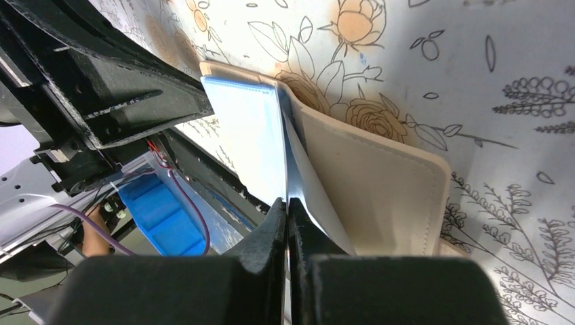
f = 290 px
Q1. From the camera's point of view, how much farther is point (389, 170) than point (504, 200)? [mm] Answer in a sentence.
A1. The camera's distance to point (389, 170) is greater than its distance to point (504, 200) by 21 mm.

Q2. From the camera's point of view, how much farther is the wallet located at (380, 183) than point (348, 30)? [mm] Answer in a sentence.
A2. The camera's distance to the wallet located at (380, 183) is greater than its distance to point (348, 30) by 22 mm.

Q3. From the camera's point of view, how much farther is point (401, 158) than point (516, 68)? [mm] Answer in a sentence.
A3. The camera's distance to point (401, 158) is greater than its distance to point (516, 68) by 35 mm.

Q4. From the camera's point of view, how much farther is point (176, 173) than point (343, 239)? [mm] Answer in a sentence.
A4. The camera's distance to point (176, 173) is greater than its distance to point (343, 239) by 379 mm.

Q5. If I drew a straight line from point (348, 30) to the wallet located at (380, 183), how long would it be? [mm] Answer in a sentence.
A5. The actual distance between point (348, 30) and the wallet located at (380, 183) is close to 58 mm.

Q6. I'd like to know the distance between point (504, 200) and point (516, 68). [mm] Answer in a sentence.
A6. Point (516, 68) lies at a distance from point (504, 200) of about 41 mm.

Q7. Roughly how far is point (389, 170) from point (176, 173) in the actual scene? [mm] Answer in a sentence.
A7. Going straight from point (389, 170) to point (176, 173) covers 478 mm.

